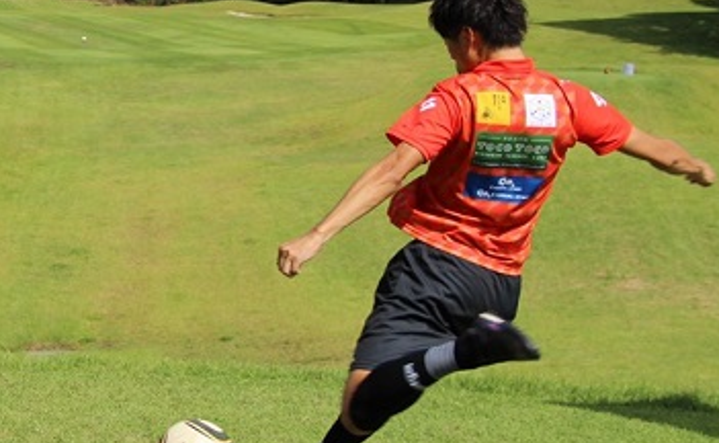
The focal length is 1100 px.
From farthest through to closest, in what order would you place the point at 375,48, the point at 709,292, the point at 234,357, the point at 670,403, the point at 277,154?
the point at 375,48, the point at 277,154, the point at 709,292, the point at 234,357, the point at 670,403

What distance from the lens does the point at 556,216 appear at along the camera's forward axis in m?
20.1

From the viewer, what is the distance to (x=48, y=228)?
20268 millimetres

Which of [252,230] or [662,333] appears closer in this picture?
[662,333]

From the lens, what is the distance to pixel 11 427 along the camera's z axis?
655 cm

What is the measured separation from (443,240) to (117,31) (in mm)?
50579

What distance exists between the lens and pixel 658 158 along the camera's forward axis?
6.03 m

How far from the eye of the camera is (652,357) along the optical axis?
1449cm

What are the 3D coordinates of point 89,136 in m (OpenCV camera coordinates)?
(-7.06, -2.20, 28.05)

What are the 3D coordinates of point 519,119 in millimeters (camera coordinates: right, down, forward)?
(755, -490, 5368)

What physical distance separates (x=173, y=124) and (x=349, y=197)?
83.7ft

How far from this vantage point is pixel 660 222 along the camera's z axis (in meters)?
19.5

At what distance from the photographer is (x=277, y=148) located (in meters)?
26.9

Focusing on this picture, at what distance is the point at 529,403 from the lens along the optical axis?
875 centimetres

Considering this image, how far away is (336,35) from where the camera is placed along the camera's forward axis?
54968mm

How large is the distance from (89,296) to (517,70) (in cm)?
1275

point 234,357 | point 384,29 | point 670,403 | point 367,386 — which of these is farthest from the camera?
point 384,29

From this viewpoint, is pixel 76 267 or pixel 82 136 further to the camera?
pixel 82 136

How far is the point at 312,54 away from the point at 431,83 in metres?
13.6

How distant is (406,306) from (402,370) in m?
0.36

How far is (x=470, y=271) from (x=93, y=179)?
19.6 m

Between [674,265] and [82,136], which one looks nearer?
[674,265]

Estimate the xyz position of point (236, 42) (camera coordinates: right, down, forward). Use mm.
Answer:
(-5805, -8502, 51402)
